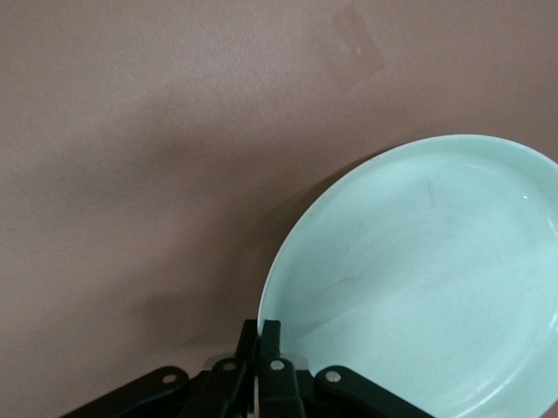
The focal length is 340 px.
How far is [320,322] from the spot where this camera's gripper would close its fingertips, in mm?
31

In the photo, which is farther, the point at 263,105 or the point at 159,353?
the point at 159,353

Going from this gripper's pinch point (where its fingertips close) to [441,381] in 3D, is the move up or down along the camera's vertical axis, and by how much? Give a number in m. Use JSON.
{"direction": "down", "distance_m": 0.033}

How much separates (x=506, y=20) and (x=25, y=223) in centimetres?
22.7

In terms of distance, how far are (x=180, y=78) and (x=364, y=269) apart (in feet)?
0.39

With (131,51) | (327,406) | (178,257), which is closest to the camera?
(327,406)

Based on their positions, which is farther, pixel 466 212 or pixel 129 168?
pixel 466 212

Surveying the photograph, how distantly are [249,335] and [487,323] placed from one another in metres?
0.14

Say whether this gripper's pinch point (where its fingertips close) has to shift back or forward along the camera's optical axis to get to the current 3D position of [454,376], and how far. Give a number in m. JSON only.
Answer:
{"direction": "forward", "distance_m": 0.026}

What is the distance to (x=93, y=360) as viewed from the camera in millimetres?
159

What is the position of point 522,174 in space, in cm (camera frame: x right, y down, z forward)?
(11.4, -1.8, 15.8)

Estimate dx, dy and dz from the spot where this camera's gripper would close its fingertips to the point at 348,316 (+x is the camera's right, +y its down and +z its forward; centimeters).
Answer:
(4.4, -1.0, 0.6)

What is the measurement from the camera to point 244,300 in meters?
0.16

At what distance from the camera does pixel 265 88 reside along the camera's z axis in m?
0.14

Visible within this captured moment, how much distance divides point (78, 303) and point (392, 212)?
0.492 feet

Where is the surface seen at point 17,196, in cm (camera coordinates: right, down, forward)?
(-10.8, -0.7, 13.8)

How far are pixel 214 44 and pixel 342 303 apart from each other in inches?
5.14

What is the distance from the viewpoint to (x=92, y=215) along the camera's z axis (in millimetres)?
144

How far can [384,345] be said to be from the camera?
0.18 m

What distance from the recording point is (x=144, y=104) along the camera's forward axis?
0.14 m

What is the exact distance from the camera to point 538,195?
16.4 cm

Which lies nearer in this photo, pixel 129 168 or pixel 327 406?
pixel 327 406

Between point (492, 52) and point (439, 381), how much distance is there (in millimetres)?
173

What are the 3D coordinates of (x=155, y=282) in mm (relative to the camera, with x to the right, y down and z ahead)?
(-58, 32, 155)

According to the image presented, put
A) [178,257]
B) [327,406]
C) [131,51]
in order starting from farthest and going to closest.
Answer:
[178,257]
[131,51]
[327,406]

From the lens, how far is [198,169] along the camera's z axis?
14.5 centimetres

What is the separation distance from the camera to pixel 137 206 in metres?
0.15
